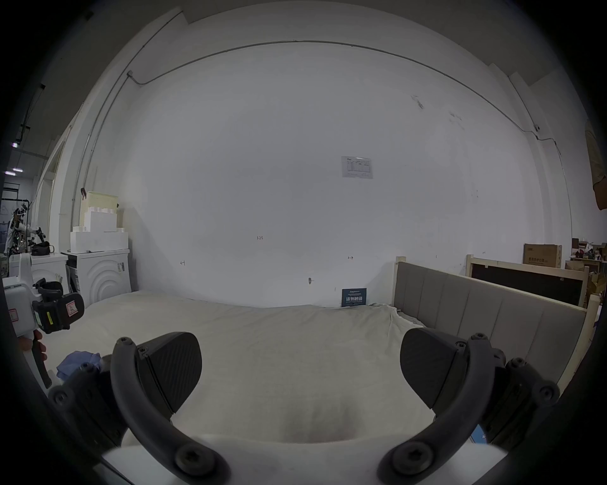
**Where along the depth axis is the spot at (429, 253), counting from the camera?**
~1179 millimeters

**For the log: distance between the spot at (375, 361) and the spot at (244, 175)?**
~1315 millimeters

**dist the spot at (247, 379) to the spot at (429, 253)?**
~1420 millimeters

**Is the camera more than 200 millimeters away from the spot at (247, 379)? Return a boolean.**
true

